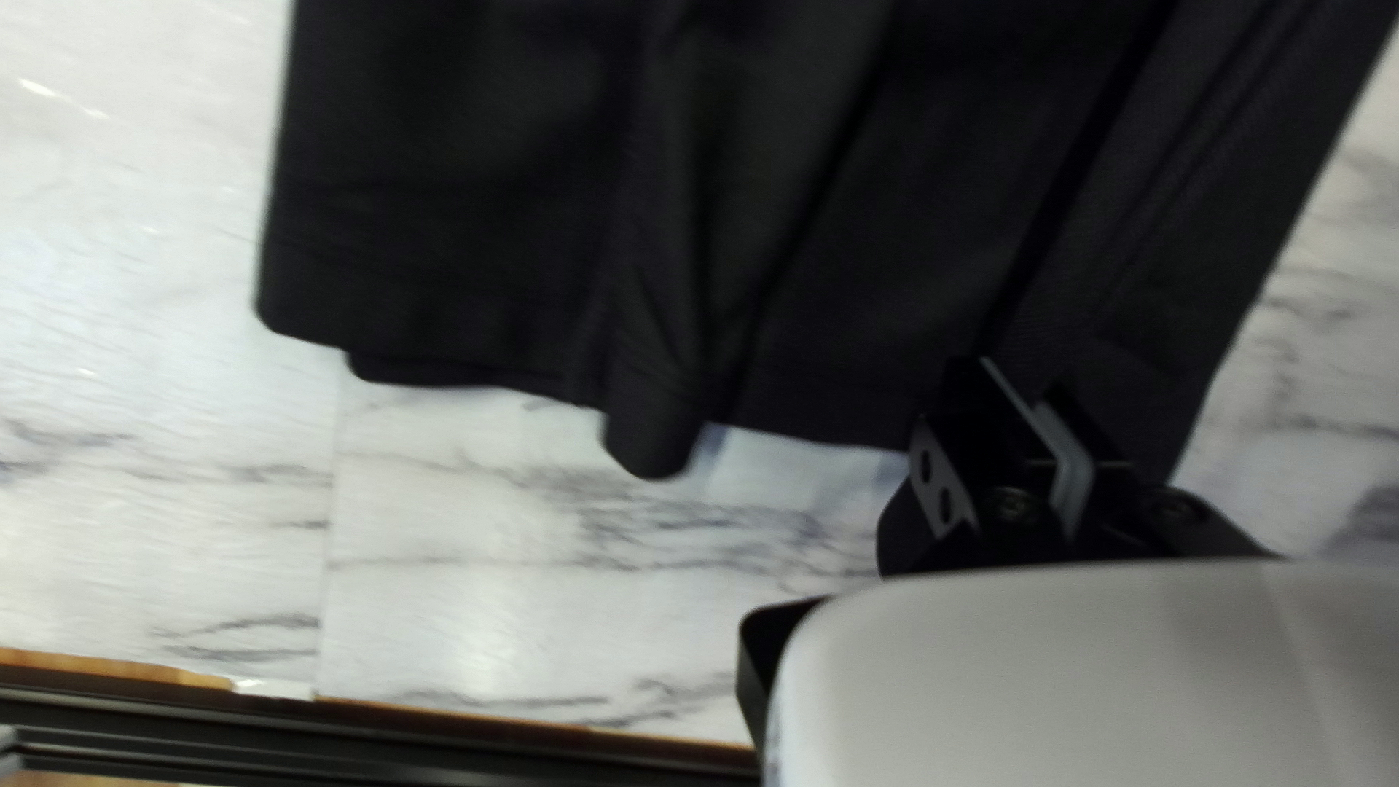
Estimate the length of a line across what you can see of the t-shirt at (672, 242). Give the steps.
Actual span ≈ 23.8 cm
Opposite edges: (261, 242), (1282, 242)
Apparent span = 1282 − 261 = 1021 px
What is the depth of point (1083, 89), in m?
0.17
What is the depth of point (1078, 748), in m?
0.06
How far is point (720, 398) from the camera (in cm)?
19.4
